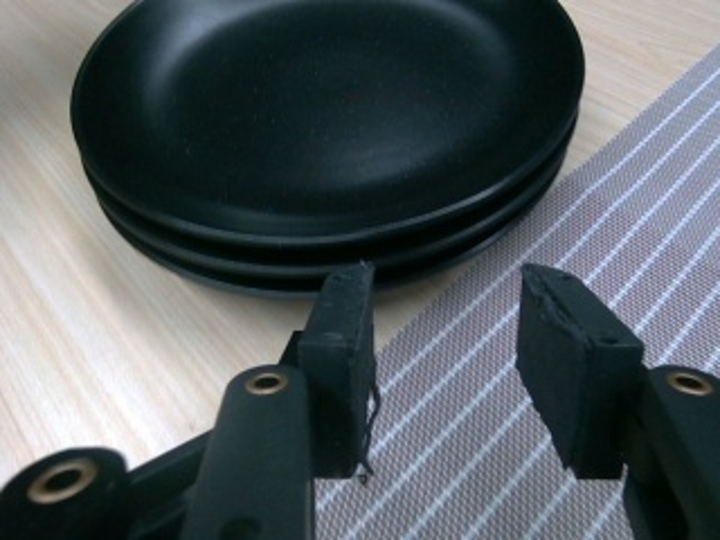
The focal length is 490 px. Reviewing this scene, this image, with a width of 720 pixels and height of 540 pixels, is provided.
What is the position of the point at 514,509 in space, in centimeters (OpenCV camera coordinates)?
(4.7, 7.3, 14.5)

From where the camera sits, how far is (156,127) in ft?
0.728

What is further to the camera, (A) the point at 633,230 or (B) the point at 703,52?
(B) the point at 703,52

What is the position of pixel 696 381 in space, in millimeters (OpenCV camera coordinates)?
(47, 16, 64)

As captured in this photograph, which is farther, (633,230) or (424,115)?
(424,115)

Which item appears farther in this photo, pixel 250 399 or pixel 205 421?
pixel 205 421

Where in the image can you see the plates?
[322, 124]

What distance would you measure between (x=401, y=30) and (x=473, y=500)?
8.68 inches

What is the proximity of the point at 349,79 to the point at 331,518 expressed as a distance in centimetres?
18.9

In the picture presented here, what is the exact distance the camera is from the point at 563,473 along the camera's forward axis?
149 millimetres

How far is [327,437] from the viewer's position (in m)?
0.076

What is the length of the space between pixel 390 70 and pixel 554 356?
0.637 ft

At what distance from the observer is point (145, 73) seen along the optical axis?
235mm

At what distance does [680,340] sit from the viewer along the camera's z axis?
16.8 centimetres

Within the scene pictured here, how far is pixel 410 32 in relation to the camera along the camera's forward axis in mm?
248

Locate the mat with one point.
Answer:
[716,226]

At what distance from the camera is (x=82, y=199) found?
24.0cm

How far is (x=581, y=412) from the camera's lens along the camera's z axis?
2.83 inches

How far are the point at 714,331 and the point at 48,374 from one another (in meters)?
0.246
